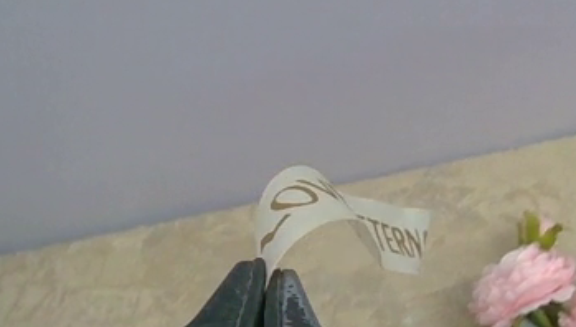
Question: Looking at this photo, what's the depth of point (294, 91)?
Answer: 47.6 centimeters

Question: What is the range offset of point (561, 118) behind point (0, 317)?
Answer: 9.3 centimeters

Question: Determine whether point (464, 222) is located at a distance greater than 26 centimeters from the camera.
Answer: yes

